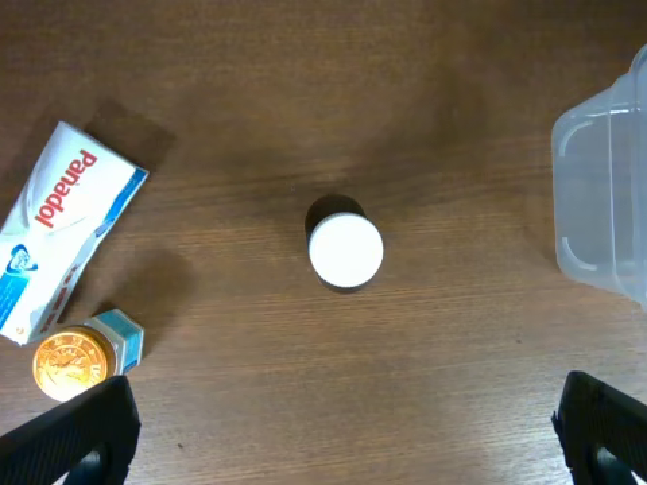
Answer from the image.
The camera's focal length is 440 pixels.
Prompt: Should the TCP slide left or right to align with the container at (636, 204)?
Response: Horizontally, the container at (636, 204) is offset from the gripper to the right.

Prompt: After going 20 centimetres forward, am I still short of the container at (636, 204)? Write 1 for yes and 0 for no.
Response: 0

